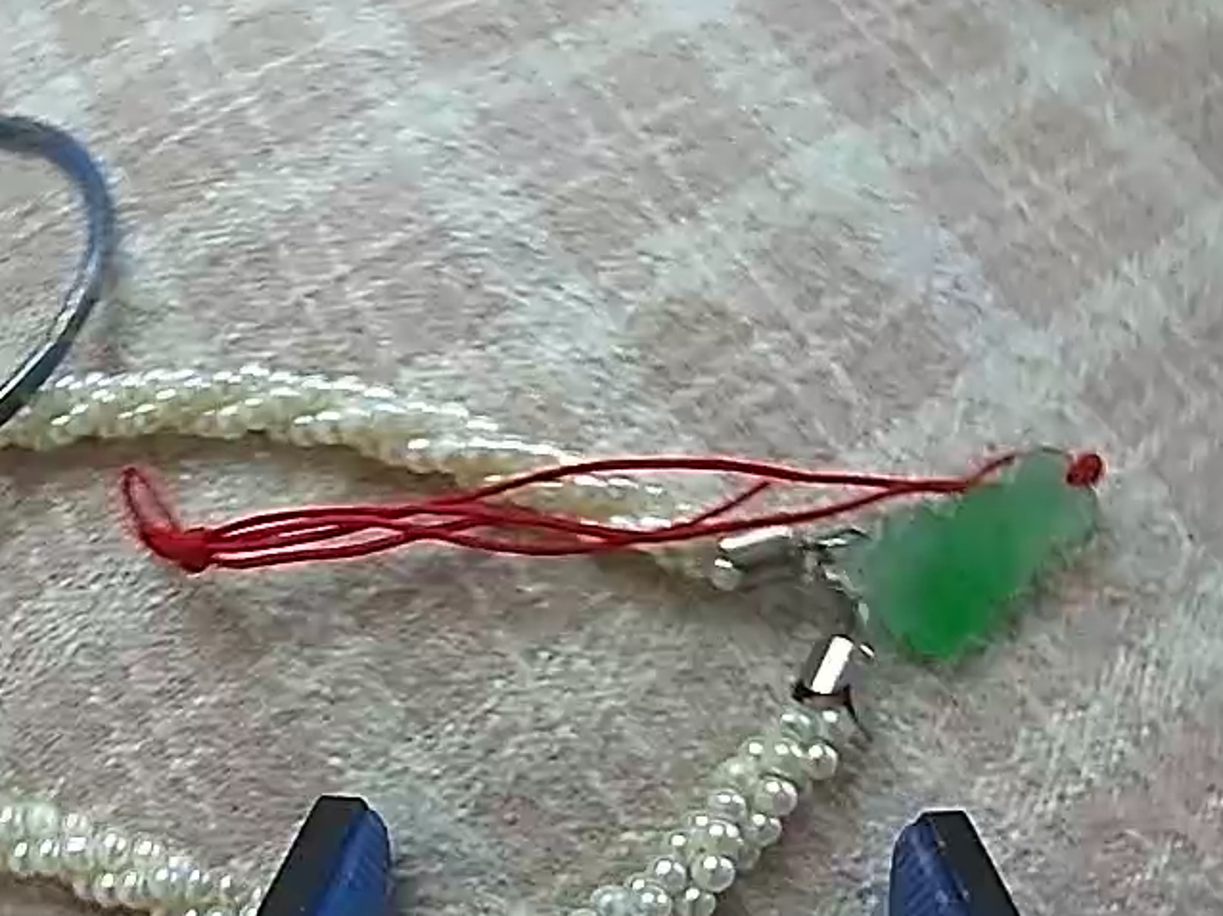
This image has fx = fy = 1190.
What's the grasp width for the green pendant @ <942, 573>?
approximately 1.5 centimeters
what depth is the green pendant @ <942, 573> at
approximately 13.4 centimeters
